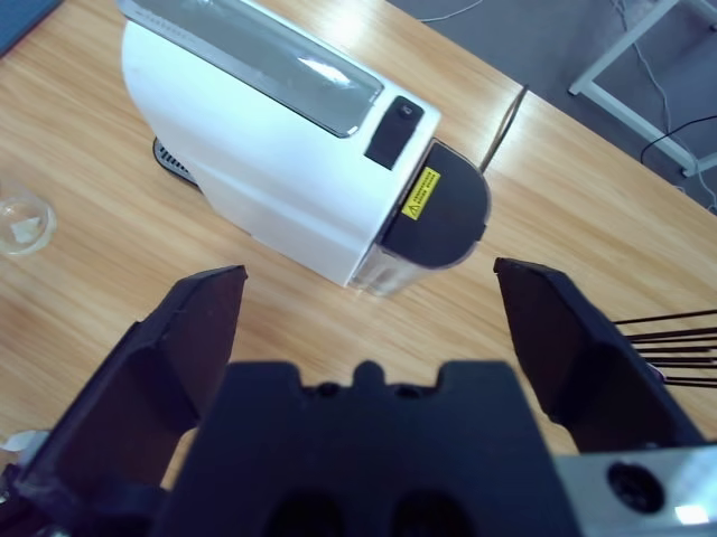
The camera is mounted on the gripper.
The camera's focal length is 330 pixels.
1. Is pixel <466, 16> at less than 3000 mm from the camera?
Yes
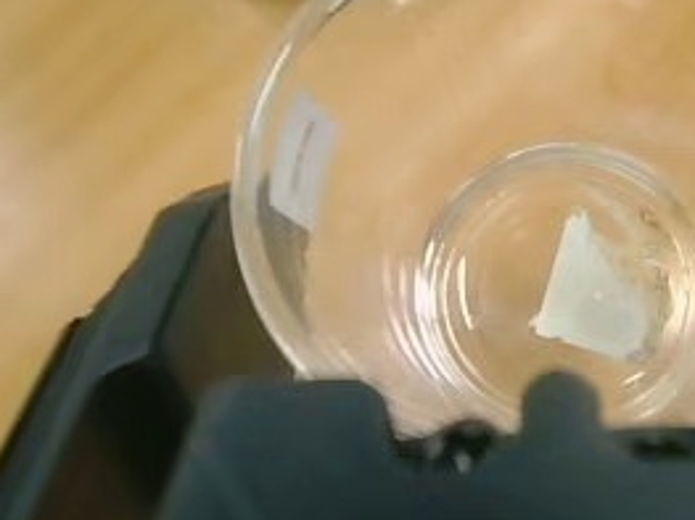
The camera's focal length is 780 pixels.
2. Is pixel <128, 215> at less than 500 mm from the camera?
Yes
